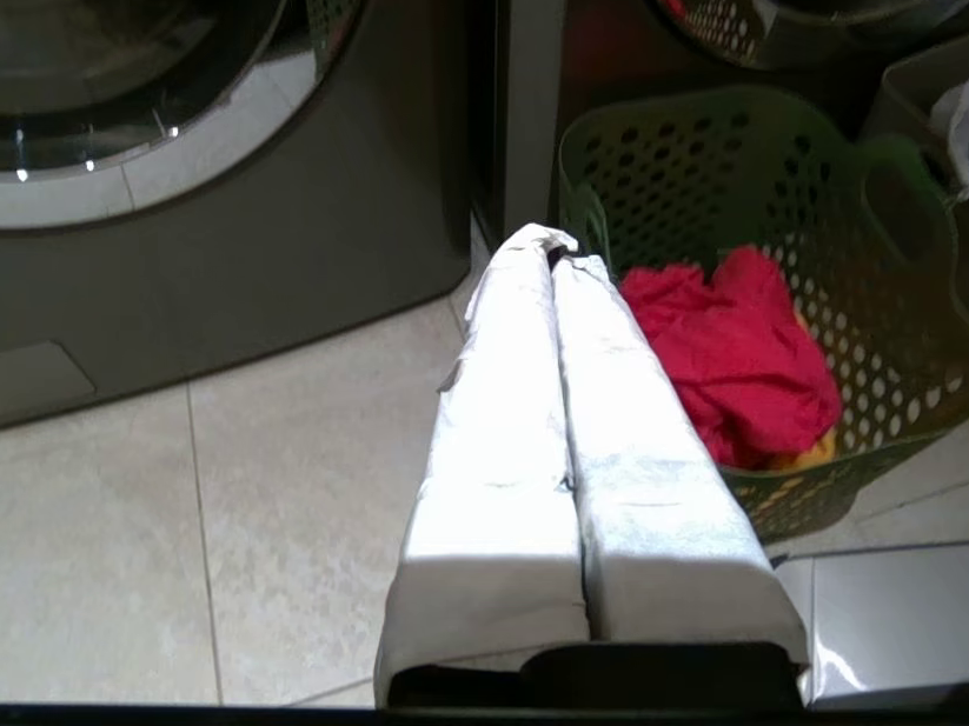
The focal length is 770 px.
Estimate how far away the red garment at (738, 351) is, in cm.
75.6
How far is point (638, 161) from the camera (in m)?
0.787
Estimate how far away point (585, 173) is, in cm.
78.0
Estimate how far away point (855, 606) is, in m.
0.517
